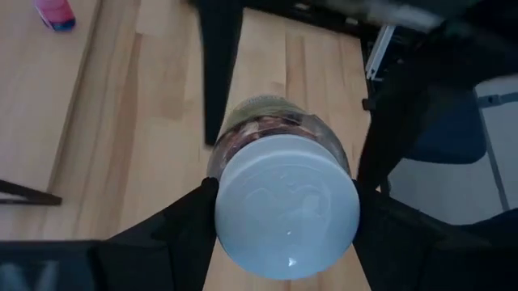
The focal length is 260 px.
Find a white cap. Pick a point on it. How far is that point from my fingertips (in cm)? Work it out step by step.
Where the fingertips would meet: at (284, 193), depth ≈ 11.0 cm
White cap: at (288, 203), depth ≈ 8.5 cm
Forward = object depth - fingertip depth = 8.5 - 11.0 = -2.5 cm
Right of the fingertips ≈ -0.1 cm
Down from the fingertips ≈ -0.1 cm
Distance = √(forward² + right² + down²) = √((-2.5)² + (-0.1)² + (-0.1)²) = 2.5 cm
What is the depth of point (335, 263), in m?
0.435
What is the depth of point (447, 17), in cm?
11.4
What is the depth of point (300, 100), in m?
0.511
